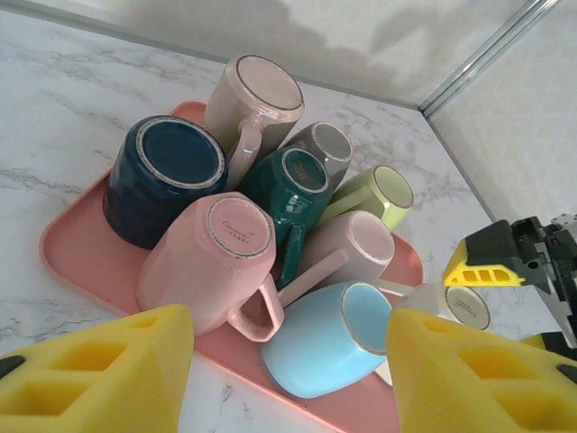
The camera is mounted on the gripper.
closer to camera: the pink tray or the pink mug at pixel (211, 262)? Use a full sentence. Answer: Comparing the pink tray with the pink mug at pixel (211, 262), the nearer to the camera is the pink mug.
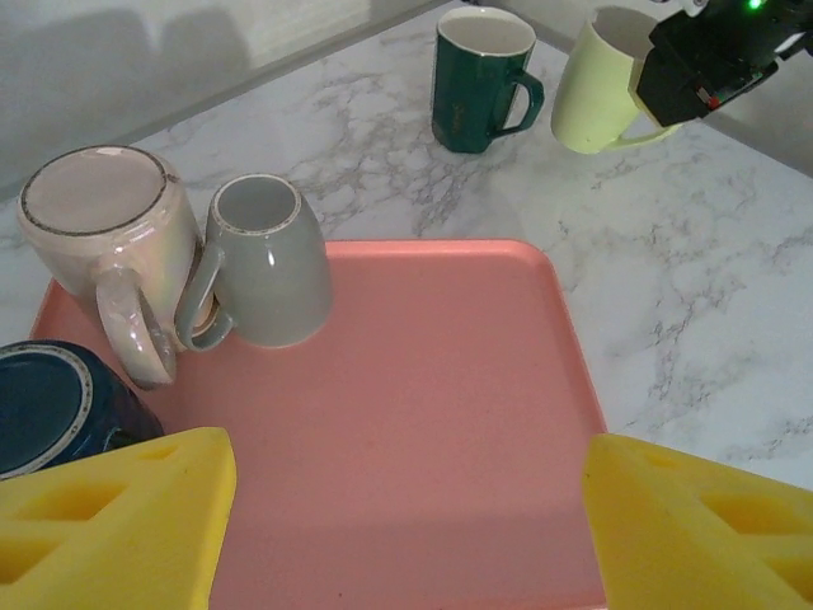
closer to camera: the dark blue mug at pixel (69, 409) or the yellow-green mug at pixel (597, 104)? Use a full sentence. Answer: Comparing the dark blue mug at pixel (69, 409) with the yellow-green mug at pixel (597, 104), the nearer to the camera is the dark blue mug.
